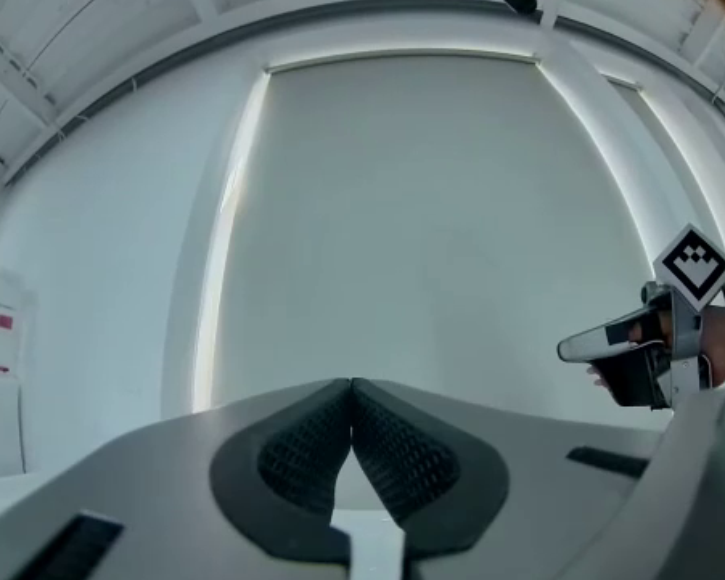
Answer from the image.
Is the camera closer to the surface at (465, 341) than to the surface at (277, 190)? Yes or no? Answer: Yes.
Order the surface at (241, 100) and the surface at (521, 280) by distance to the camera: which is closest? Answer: The surface at (521, 280).
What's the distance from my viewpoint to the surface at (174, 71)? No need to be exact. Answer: 974 mm.
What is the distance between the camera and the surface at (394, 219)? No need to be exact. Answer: 737 mm.
